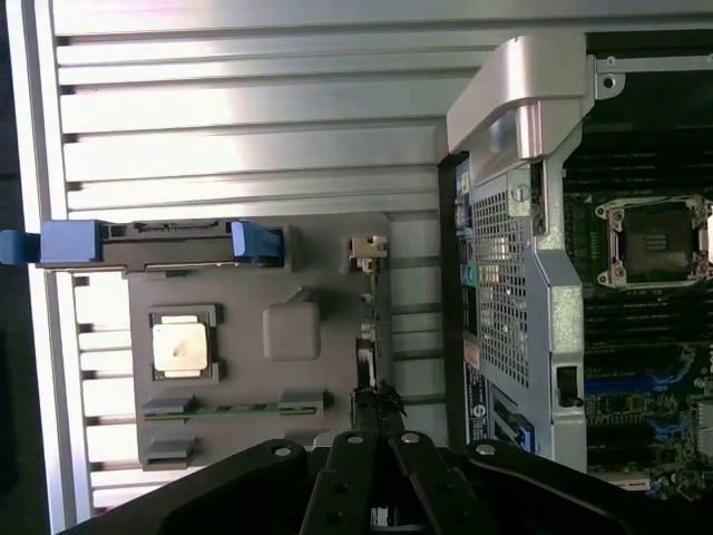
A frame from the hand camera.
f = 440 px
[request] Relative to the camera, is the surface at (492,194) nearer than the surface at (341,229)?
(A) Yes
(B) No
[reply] (A) Yes
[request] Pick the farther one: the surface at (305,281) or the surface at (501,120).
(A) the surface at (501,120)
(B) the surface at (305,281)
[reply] (B) the surface at (305,281)
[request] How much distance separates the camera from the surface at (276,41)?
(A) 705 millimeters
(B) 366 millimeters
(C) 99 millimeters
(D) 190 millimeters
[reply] (B) 366 millimeters
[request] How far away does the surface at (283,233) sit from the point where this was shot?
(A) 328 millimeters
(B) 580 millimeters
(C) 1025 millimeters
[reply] (A) 328 millimeters
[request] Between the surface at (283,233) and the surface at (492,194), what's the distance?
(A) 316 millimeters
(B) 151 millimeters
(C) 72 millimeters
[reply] (B) 151 millimeters
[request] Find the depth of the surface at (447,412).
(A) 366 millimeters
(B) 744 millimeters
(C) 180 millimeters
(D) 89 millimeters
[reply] (A) 366 millimeters
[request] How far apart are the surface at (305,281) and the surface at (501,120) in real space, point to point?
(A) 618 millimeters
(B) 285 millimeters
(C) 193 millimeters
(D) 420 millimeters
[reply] (C) 193 millimeters
